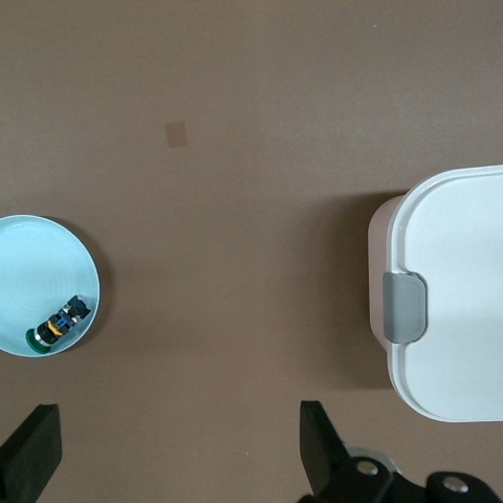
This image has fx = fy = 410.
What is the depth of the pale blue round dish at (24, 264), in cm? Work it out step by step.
Physical size ≈ 18.4 cm
Edge pixels: (28, 215), (28, 356)
Size in the image = 356 - 215 = 141 px
Depth = focal length · physical size / size in the image = 410 · 18.4 / 141 = 53.5 cm
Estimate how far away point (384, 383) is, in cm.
53.4
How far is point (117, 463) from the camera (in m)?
0.564
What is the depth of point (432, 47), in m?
0.478
